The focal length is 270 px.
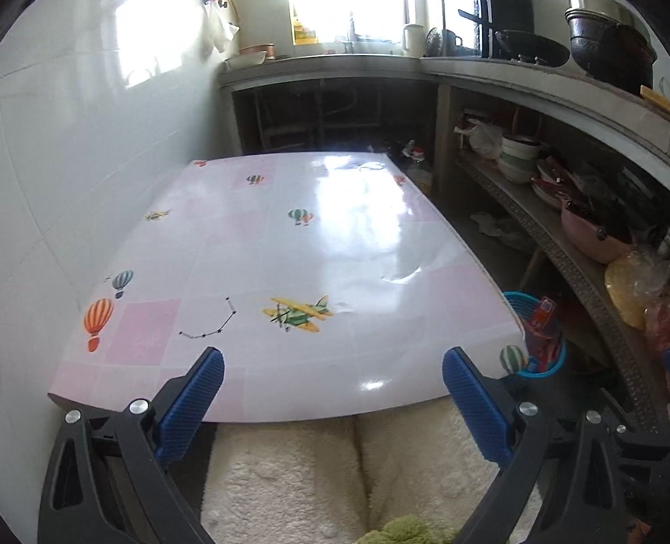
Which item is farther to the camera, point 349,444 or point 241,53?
point 241,53

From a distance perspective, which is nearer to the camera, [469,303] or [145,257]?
[469,303]

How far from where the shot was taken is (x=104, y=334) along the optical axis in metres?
0.245

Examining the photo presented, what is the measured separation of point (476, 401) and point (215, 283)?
308 millimetres

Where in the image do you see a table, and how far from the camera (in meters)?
(286, 245), 0.361 meters

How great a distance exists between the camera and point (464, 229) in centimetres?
118.7

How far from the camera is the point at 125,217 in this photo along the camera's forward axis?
18.03 inches

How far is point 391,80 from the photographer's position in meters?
1.181

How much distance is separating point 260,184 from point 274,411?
1.492 ft

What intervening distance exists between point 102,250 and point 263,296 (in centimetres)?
39.0

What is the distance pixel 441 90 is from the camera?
0.921 metres

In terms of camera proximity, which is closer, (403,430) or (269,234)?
(403,430)

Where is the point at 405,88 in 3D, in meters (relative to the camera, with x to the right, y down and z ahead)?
(0.396, -1.030, 1.231)

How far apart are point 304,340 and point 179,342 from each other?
0.445ft

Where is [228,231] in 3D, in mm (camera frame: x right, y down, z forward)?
(-167, -65, 400)

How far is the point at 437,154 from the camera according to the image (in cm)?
112.5

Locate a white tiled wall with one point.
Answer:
[65,157]

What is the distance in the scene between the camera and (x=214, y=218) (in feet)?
1.429

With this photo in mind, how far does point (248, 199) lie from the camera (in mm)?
478
